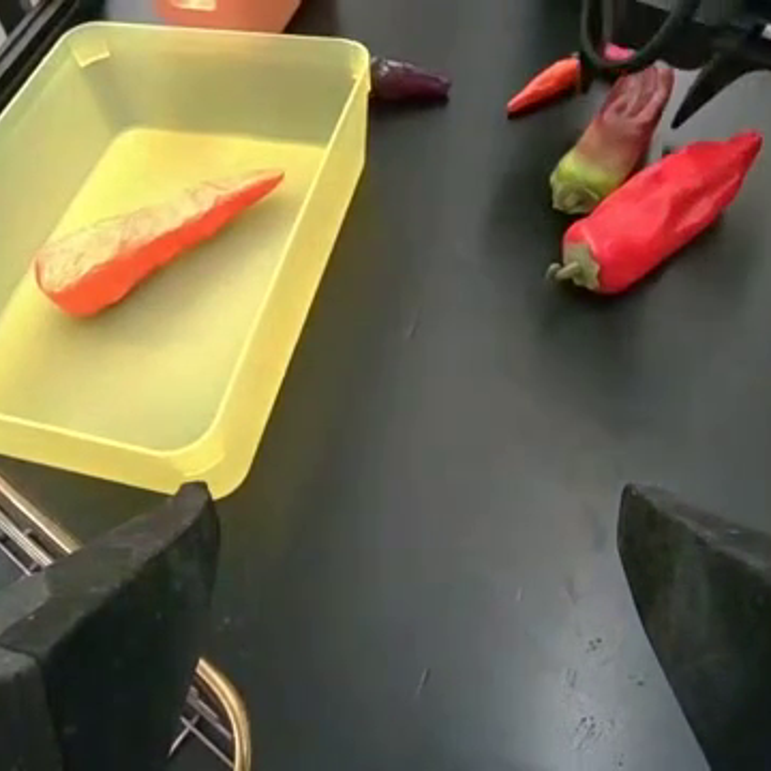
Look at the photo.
If the purple beet at column 403, row 84 shifted slightly right in the frame, would the horizontal distance between the purple beet at column 403, row 84 and the carrot at column 93, row 264 shrink? Answer in JSON.
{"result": "no"}

Sweeping upward from the bottom border of the picture, would the purple beet at column 403, row 84 be reached after the carrot at column 93, row 264? Answer in JSON.
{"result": "yes"}

For a person standing opposite the camera and facing it, which side of the carrot at column 93, row 264 is the purple beet at column 403, row 84 on from their point of view, right or left? Answer in JSON.
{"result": "left"}

Moving your eyes downward from the top of the picture, which do you hit first: the carrot at column 93, row 264 or the purple beet at column 403, row 84? Answer in JSON.
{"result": "the purple beet"}

